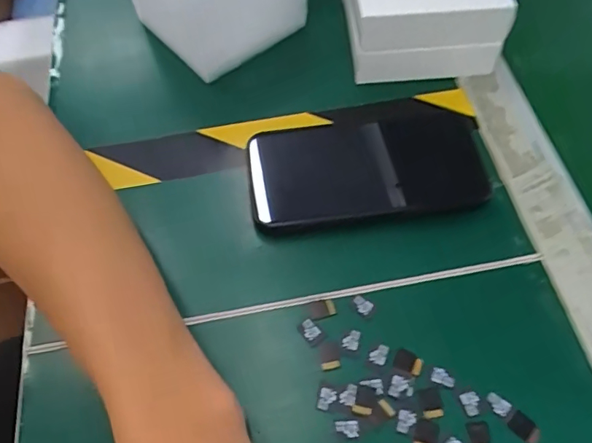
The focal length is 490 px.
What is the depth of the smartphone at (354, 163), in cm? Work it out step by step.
Edge pixels: (250, 183), (480, 157)
Real size across the line of sight: about 15.0 cm
Apparent size = sqrt((480 - 250)^2 + (183 - 157)^2) = 231 px
Distance = focal length * real size / apparent size = 490 * 15.0 / 231 = 31.8 cm
